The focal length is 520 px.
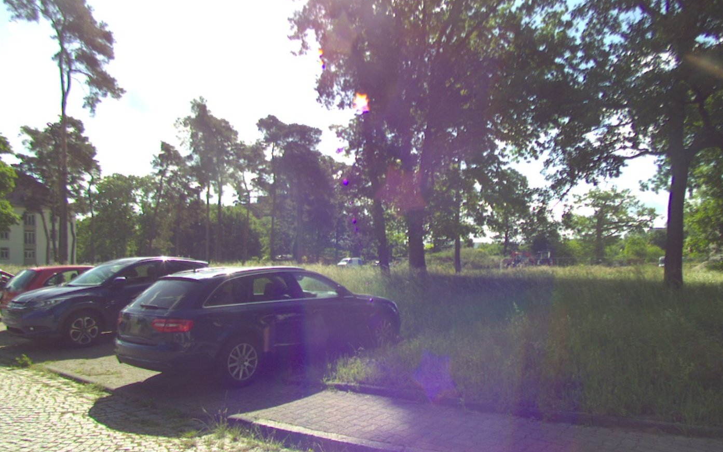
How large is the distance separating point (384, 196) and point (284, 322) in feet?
74.7

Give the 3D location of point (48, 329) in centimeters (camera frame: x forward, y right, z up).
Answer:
(881, -539, -173)

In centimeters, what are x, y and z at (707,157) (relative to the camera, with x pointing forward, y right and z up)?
(2339, 1540, 296)

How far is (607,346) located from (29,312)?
9018 millimetres

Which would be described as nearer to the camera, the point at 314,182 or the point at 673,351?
the point at 673,351

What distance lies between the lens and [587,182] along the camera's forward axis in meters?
23.4

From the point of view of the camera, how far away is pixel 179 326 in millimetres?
5816

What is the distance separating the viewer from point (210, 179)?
6175 centimetres

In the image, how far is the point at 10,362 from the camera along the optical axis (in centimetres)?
806

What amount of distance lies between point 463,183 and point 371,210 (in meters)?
7.15

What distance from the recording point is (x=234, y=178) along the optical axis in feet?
227

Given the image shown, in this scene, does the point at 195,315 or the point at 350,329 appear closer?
the point at 195,315

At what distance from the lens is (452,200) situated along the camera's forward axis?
103 ft

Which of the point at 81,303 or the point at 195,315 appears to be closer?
the point at 195,315

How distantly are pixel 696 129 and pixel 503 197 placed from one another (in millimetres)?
12696

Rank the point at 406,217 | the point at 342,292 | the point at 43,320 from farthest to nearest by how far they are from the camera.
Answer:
the point at 406,217 > the point at 43,320 > the point at 342,292

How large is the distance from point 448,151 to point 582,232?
11415mm

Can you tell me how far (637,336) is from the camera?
245 inches

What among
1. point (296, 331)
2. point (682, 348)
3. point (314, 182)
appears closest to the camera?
point (682, 348)

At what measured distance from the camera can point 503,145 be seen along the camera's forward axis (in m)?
32.2

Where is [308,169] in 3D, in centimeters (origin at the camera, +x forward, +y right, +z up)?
(6298, -639, 661)

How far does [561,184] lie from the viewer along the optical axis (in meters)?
20.6

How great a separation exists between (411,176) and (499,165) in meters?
5.22
